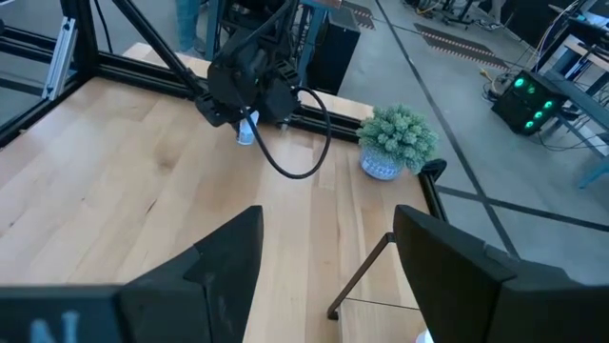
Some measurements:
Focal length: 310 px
Operator: camera to point (401, 323) longer than camera to point (521, 127)?
Robot: No
Operator: How far does the camera sit from point (606, 179)? Tell me briefly.
Robot: Point (606, 179) is at a depth of 3.01 m.
Operator: how far past point (56, 206) is point (465, 63), depth-wise
Tell me briefly.
Robot: Behind point (56, 206), at a greater camera distance, sits point (465, 63), by 4.04 m.
Operator: quick q: point (402, 59) under 6 m from the cam?
Robot: Yes
Operator: Estimate the camera's range to point (422, 261). Tell me briefly.
Robot: From the viewpoint of this photo, point (422, 261) is 0.09 m away.
Operator: How much distance lies between point (401, 323) and point (606, 179), point to point? Tell me briefly.
Robot: Between point (401, 323) and point (606, 179), the distance is 3.90 m.
